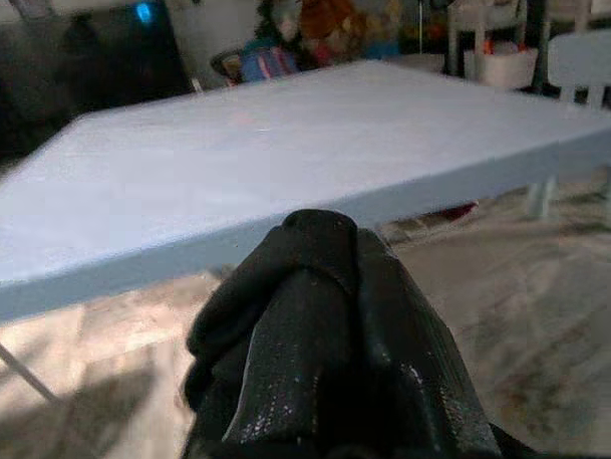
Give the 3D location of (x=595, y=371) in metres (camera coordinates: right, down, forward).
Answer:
(0.673, 0.328, 0.954)

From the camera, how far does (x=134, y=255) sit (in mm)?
335

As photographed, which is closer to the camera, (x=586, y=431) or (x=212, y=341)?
(x=212, y=341)

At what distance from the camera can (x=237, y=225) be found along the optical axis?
341 millimetres

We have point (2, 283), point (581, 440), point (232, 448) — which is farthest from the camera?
point (581, 440)

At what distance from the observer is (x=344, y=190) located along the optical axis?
355mm

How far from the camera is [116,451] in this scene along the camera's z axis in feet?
3.15

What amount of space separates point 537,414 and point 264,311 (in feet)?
3.38

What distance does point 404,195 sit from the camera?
0.36m

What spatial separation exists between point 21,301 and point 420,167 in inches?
14.10

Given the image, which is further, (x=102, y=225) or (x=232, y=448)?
(x=102, y=225)

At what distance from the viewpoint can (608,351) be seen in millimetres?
995

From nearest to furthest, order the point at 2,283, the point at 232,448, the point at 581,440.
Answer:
the point at 232,448
the point at 2,283
the point at 581,440

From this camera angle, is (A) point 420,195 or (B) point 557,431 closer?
(A) point 420,195

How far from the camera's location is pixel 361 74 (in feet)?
2.60

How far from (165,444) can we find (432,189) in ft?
3.01

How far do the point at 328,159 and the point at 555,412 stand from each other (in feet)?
2.72

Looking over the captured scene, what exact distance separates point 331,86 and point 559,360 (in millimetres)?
843

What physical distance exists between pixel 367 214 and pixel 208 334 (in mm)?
294

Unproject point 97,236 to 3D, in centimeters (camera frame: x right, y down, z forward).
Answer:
(-18.3, 0.6, 35.7)

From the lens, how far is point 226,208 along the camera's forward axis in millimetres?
361

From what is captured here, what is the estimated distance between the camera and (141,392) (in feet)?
3.61

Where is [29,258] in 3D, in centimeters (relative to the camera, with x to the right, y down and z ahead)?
(-23.4, 2.5, 34.3)
